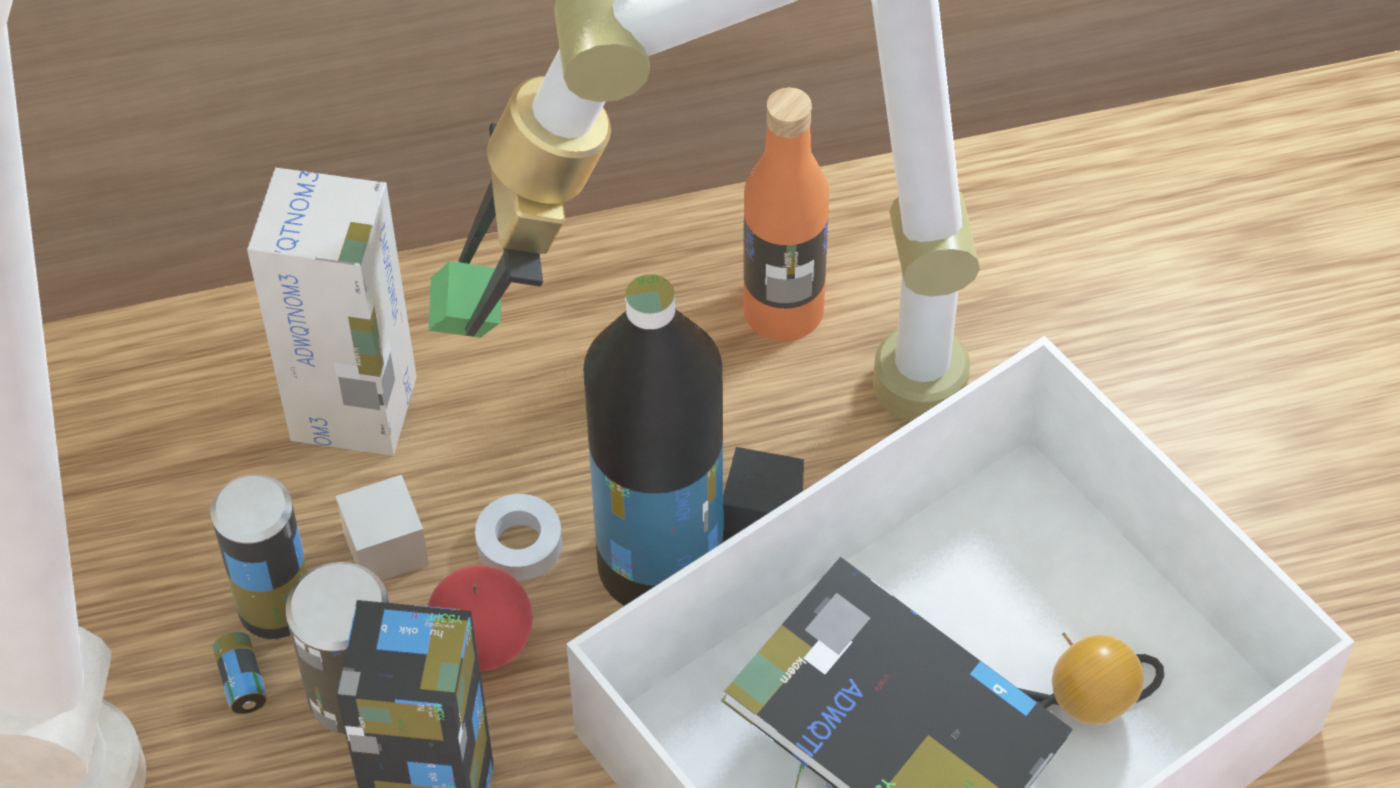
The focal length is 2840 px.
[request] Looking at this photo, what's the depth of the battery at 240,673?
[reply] 1.90 m.
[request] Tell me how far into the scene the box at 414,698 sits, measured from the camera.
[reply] 1.69 m.
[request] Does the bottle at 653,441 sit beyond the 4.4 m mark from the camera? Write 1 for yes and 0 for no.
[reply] 0
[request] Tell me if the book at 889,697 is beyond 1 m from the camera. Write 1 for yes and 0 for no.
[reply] 1
